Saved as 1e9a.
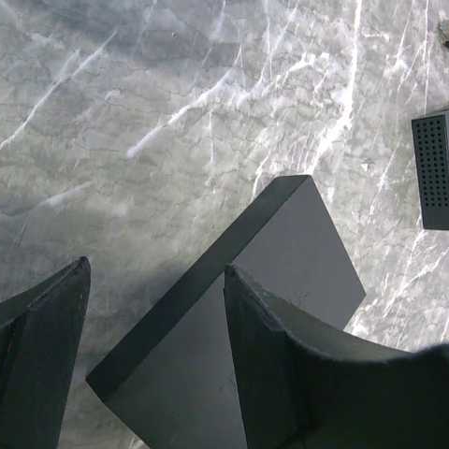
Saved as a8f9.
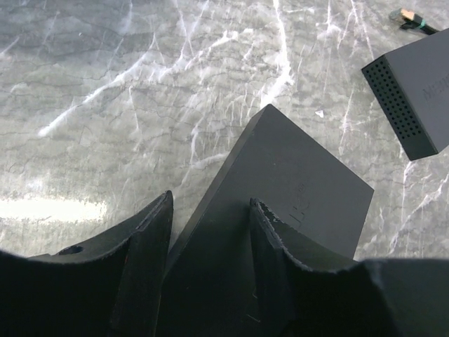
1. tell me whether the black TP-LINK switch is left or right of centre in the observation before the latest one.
Right.
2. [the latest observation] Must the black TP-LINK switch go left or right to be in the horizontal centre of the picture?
Left.
